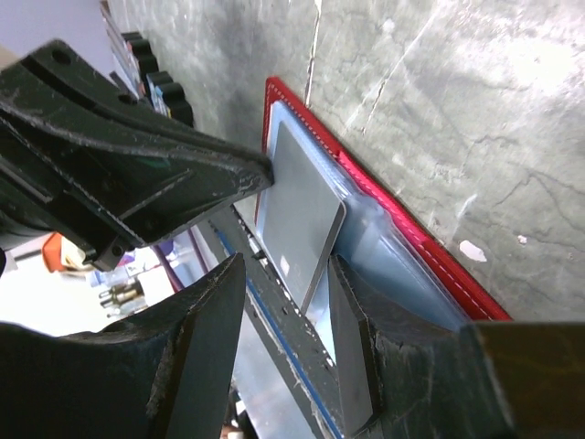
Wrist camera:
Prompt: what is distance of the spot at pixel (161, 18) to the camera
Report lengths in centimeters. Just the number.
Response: 28.9

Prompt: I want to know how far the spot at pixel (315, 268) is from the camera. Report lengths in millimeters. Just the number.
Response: 159

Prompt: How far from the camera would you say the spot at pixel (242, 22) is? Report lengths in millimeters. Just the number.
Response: 169

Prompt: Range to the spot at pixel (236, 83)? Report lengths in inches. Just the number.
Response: 7.9

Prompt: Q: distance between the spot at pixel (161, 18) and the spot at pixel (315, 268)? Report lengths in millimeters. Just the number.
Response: 255

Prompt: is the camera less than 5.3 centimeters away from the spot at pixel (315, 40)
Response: No.

